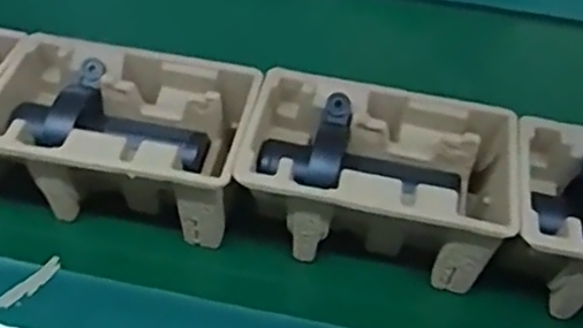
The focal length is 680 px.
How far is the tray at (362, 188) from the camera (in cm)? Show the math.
Endpoints: (235, 160), (519, 212)
Physical size: about 25.8 cm
Size in pixels = sqrt((519 - 235)^2 + (212 - 160)^2) = 289 px
Distance = focal length * physical size / size in pixels = 680 * 25.8 / 289 = 60.7 cm
